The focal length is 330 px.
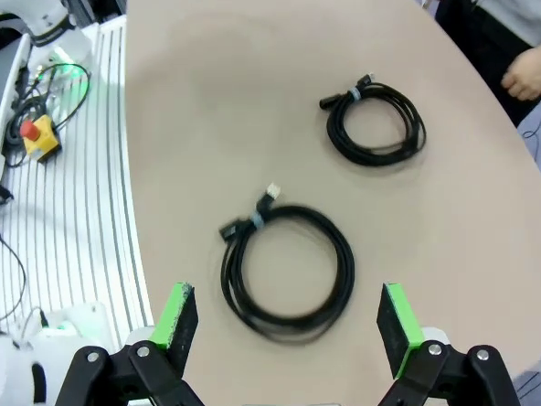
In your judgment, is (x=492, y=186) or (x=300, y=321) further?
(x=492, y=186)

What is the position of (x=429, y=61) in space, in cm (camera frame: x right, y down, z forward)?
(27.1, -24.4, 48.8)

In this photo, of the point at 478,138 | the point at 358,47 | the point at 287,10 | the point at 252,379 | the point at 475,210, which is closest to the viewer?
the point at 252,379

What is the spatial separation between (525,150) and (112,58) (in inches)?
37.49

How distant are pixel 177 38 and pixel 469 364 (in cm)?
63.1

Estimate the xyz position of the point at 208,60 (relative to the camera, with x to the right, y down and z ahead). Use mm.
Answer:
(-104, -239, 516)

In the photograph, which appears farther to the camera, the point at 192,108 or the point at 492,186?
the point at 192,108

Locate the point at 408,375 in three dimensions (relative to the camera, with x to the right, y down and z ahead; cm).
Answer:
(3.8, 4.8, 7.9)

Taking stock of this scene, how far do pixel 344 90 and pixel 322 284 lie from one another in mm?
286

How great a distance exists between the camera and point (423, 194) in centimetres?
40.2

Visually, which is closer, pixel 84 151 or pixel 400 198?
pixel 400 198

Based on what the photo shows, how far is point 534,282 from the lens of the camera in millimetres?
342

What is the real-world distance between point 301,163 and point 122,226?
0.362 metres

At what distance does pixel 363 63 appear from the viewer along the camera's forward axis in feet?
1.609

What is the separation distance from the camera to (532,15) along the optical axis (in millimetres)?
413

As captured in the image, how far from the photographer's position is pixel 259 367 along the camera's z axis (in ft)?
1.123

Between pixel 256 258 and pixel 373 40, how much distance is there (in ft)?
1.373

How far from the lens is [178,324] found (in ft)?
0.367

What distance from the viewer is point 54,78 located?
0.722 metres

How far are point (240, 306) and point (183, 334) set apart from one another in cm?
25.4

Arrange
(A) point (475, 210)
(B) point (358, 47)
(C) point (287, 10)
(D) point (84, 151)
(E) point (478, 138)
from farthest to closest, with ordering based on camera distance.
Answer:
1. (D) point (84, 151)
2. (C) point (287, 10)
3. (B) point (358, 47)
4. (E) point (478, 138)
5. (A) point (475, 210)

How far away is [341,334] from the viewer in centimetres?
34.9

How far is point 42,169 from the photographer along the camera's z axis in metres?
0.647
